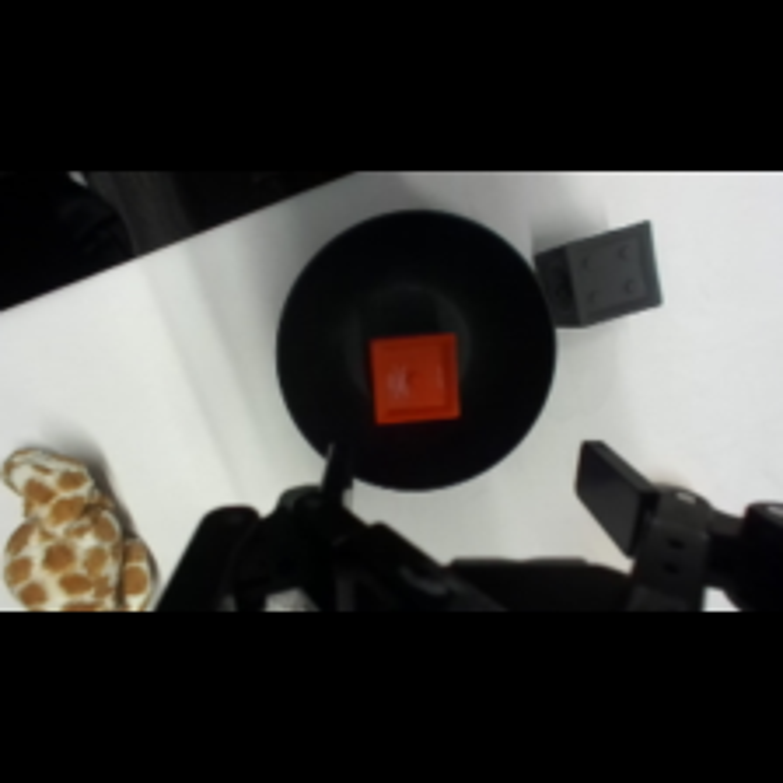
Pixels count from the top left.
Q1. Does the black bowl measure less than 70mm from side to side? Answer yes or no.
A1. No

